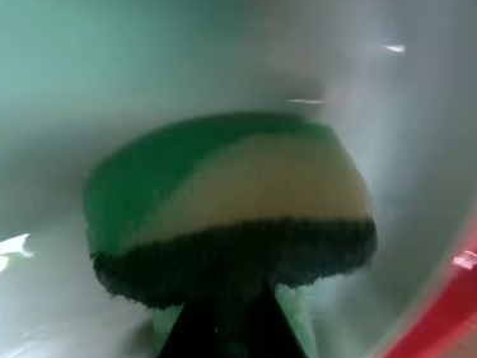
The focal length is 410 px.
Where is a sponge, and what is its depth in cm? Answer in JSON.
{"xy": [229, 209], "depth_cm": 8.2}
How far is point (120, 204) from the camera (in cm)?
8.0
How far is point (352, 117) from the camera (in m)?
0.10
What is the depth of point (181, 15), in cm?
7.1
